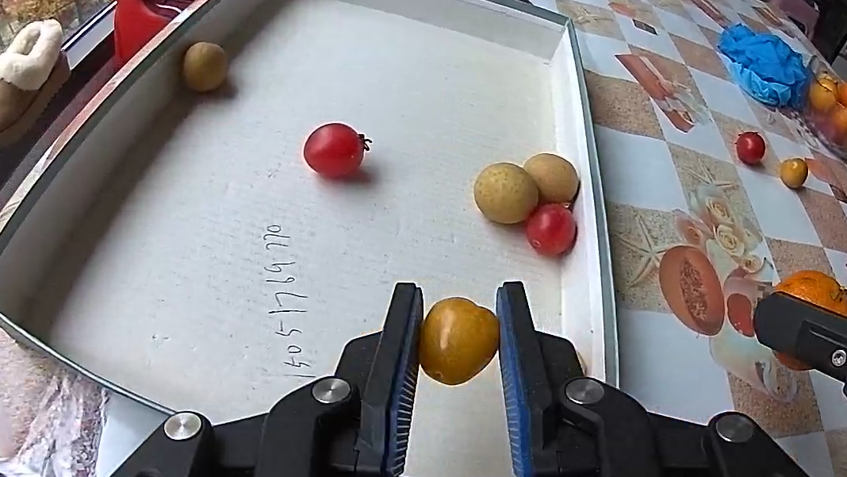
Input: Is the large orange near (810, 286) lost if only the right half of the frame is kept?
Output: No.
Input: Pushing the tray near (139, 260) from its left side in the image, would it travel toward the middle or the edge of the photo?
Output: The middle.
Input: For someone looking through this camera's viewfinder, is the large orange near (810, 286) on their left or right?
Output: Right.
